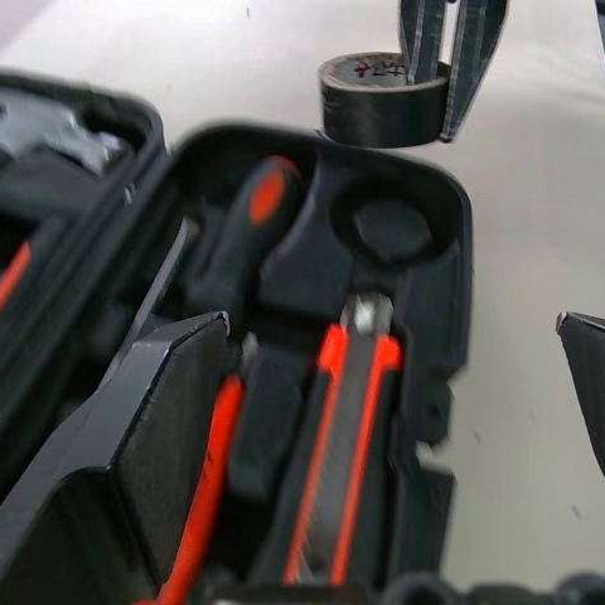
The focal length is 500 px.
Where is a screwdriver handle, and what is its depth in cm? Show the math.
Position in the image: (264, 207)
Endpoints: (223, 227), (268, 250)
Apparent span = √((268 − 223)² + (250 − 227)²) = 51 px
True span ≈ 2.2 cm
Depth = focal length × true span ÷ apparent span = 500 × 2.2 ÷ 51 = 21.6 cm
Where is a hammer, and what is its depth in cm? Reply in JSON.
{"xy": [32, 120], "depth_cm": 24.0}
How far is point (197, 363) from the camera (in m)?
0.085
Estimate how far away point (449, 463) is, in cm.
19.0
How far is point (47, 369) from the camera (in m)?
0.168
